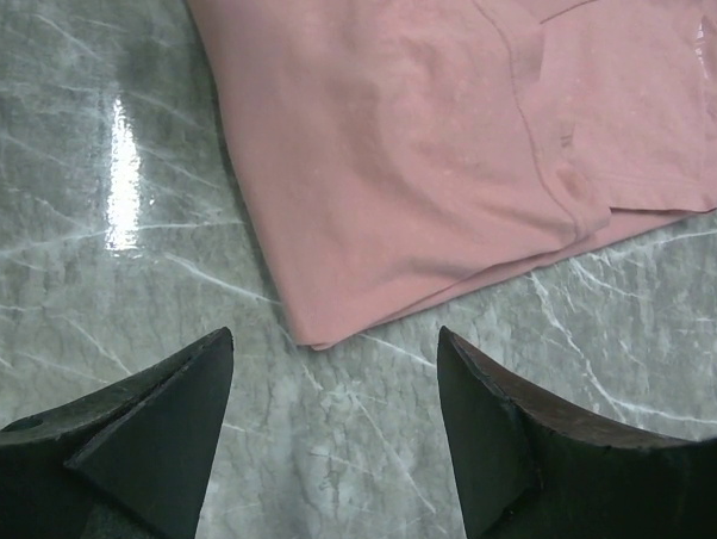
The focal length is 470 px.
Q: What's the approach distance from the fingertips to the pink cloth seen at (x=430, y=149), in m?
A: 0.164
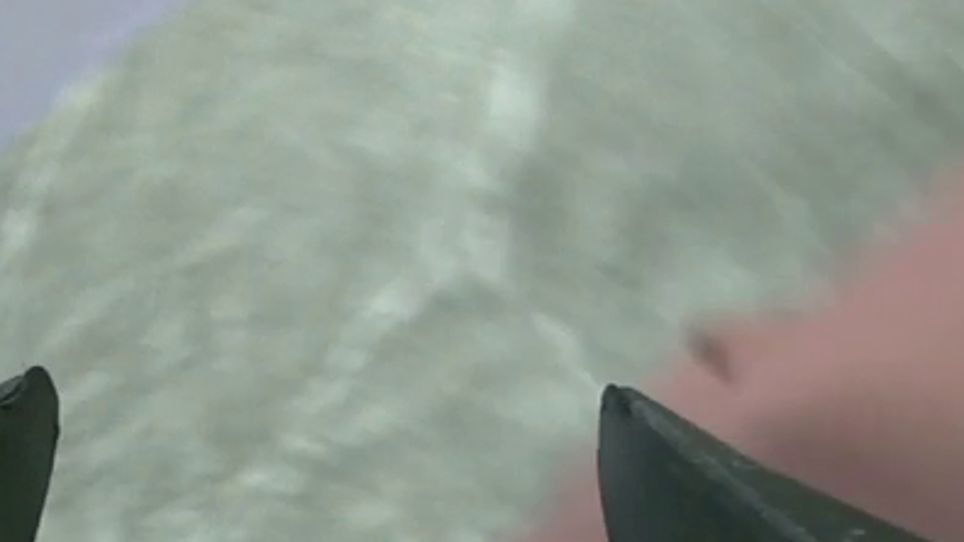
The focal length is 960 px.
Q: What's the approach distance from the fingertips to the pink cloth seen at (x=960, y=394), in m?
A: 0.027
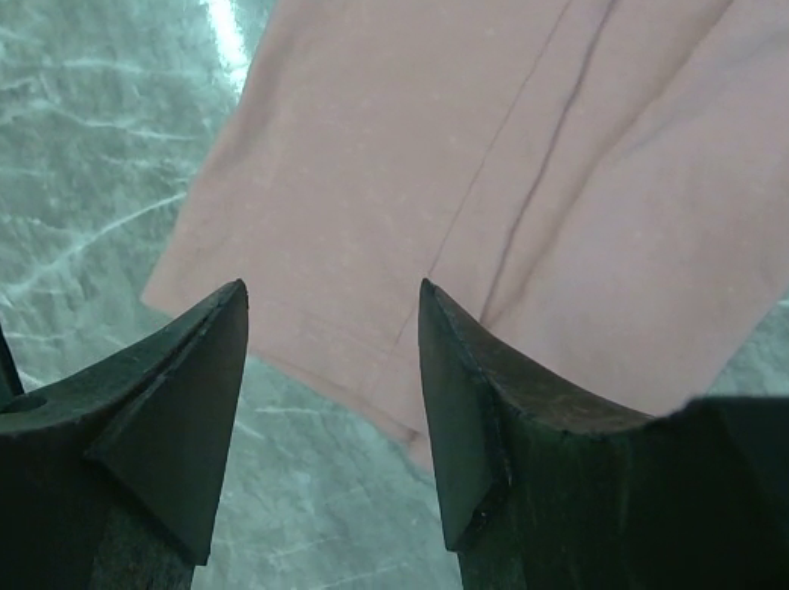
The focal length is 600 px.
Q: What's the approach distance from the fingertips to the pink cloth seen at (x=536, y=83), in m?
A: 0.127
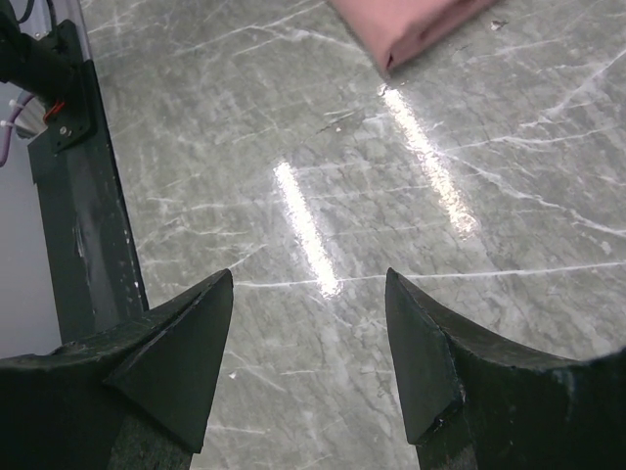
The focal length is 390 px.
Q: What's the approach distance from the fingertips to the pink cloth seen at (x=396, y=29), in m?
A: 0.256
